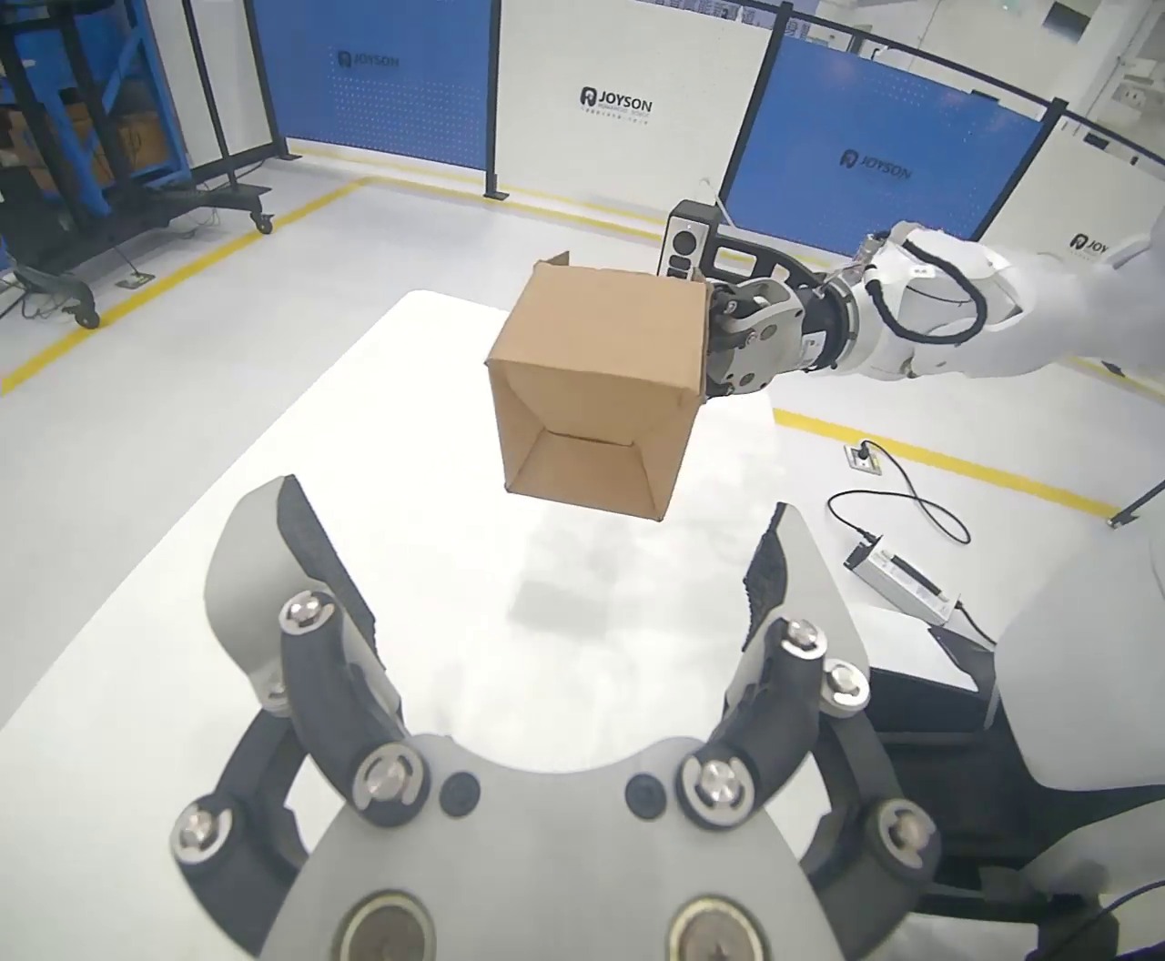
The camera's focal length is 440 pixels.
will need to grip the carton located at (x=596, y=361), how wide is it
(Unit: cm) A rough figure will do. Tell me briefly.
The true width of the carton located at (x=596, y=361) is 8 centimeters.
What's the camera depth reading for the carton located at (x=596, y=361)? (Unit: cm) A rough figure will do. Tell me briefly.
The estimated depth of the carton located at (x=596, y=361) from the camera is 16 centimeters.
